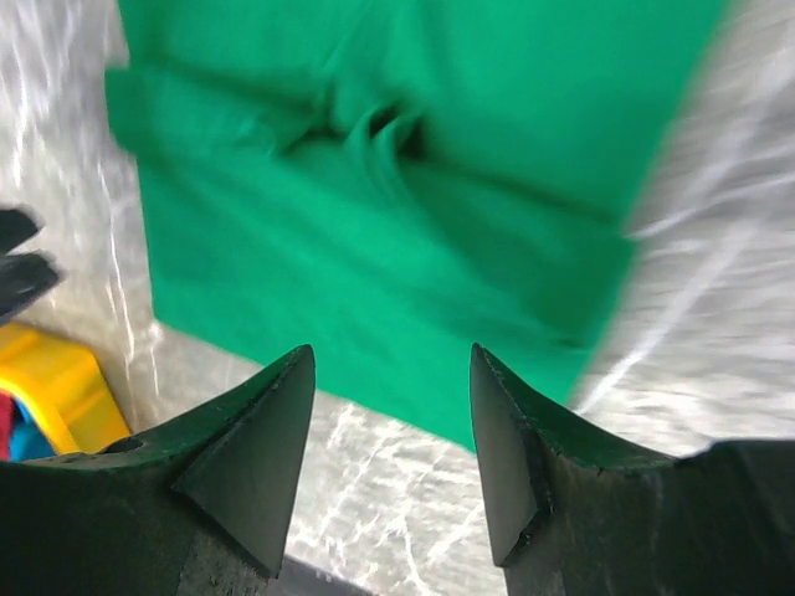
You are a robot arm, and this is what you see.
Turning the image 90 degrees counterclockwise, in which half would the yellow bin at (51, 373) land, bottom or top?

bottom

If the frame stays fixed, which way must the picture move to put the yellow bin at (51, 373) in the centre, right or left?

right

